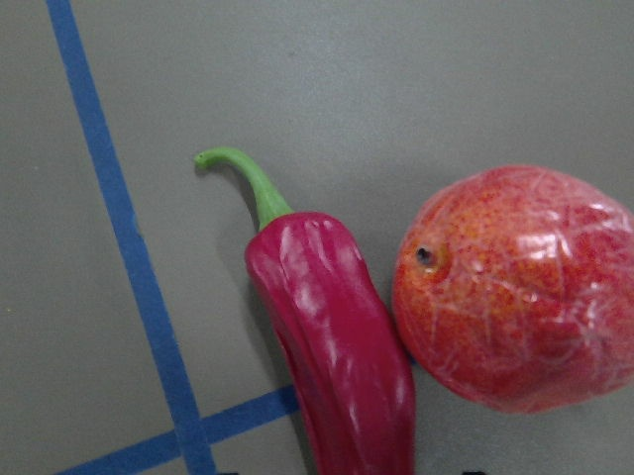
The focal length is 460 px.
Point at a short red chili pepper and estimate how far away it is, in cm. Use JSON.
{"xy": [347, 356], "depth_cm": 14.2}
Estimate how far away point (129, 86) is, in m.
0.199
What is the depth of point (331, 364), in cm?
14.1
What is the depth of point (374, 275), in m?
0.187
